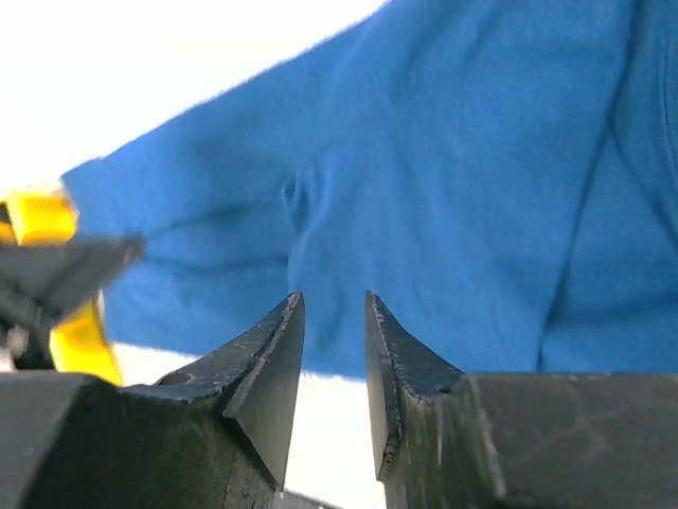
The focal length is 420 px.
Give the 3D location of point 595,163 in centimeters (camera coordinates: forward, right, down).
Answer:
(18.2, 10.9, -3.9)

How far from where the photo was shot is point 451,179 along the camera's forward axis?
8.68 inches

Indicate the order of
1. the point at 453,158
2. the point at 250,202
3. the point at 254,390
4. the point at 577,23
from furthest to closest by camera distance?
the point at 250,202 > the point at 453,158 > the point at 577,23 > the point at 254,390

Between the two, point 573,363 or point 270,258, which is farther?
point 270,258

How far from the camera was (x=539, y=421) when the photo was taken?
0.03m

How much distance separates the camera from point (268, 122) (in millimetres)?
290

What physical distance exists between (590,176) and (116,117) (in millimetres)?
440

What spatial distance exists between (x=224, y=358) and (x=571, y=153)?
0.570 ft

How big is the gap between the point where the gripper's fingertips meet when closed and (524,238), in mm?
110

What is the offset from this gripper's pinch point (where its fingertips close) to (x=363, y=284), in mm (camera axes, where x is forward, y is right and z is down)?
(121, 16, 3)

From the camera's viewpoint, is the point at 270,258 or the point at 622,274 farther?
the point at 270,258

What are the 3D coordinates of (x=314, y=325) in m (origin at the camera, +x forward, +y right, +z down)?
(0.304, -0.024, 0.053)

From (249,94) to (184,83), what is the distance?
87 mm

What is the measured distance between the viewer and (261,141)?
0.30 meters

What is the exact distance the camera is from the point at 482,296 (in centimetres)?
21.6

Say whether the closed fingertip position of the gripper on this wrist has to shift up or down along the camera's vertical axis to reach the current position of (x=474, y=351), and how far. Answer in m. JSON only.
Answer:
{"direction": "down", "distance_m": 0.036}

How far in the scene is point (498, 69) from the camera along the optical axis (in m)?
0.20

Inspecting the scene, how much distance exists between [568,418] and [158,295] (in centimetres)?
47.9

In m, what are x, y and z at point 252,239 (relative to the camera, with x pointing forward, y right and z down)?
(0.337, -0.077, -0.011)

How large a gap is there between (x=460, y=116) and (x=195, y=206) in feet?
0.83

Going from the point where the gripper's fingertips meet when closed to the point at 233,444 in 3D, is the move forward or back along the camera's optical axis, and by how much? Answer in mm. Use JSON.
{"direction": "back", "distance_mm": 85}

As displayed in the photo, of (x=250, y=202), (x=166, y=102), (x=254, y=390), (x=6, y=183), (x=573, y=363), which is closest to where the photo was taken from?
(x=254, y=390)

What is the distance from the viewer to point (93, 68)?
17.11 inches

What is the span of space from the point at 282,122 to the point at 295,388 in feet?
0.65

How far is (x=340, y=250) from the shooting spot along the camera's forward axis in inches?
10.66

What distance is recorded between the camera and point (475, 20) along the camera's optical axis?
0.634 feet
